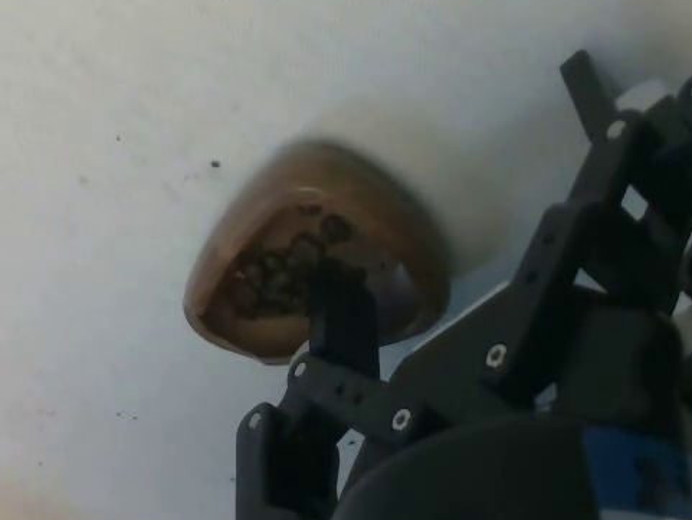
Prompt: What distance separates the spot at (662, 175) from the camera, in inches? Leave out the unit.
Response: 7.3

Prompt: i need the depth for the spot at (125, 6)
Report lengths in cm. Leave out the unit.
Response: 24.8

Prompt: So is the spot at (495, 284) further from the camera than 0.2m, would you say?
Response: yes

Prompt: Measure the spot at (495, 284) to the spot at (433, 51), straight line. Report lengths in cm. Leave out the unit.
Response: 9.2

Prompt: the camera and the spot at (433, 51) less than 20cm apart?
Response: no

